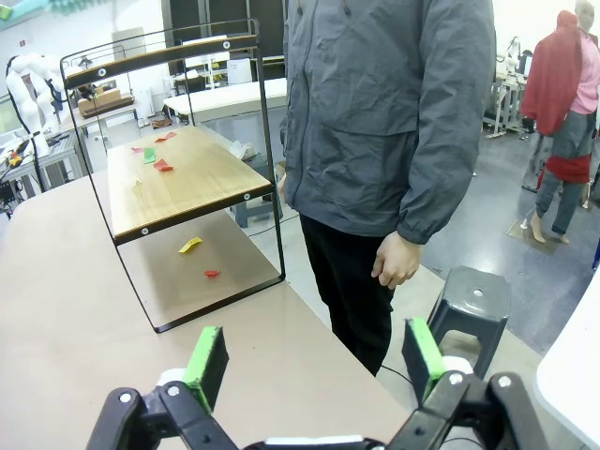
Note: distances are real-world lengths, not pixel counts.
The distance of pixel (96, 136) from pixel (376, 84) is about 4.16 m.
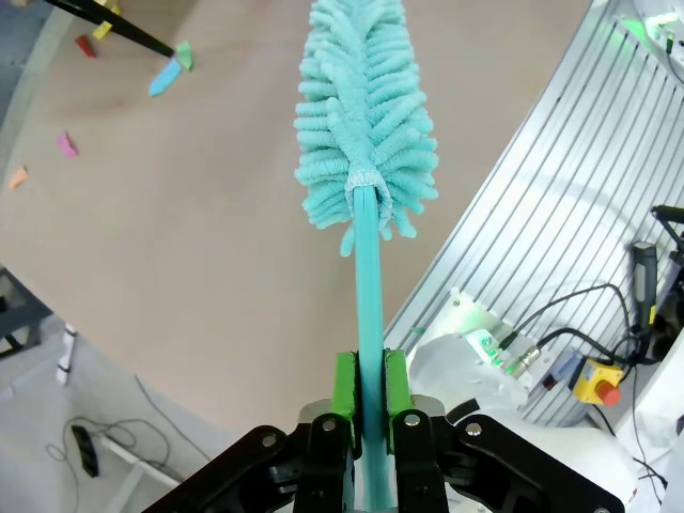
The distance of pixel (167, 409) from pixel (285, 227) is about 1.42 m.
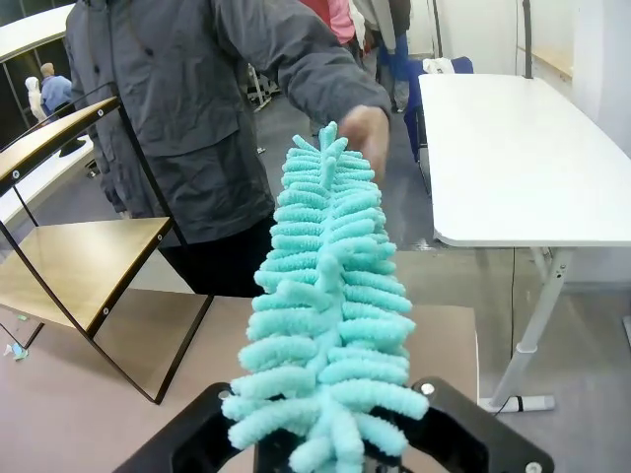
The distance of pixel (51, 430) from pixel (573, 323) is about 1.73 m.
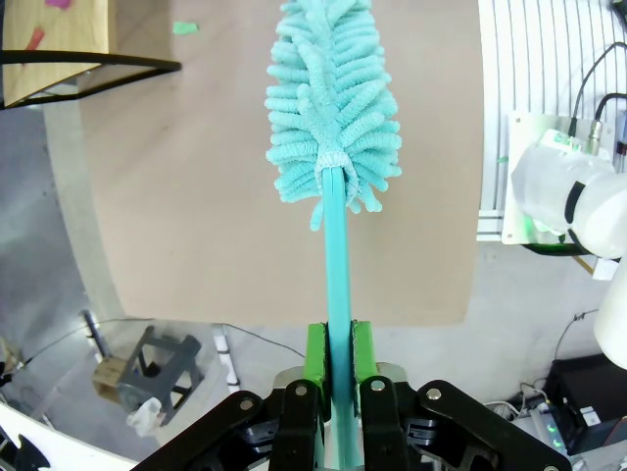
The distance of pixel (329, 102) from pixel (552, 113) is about 0.56 m.
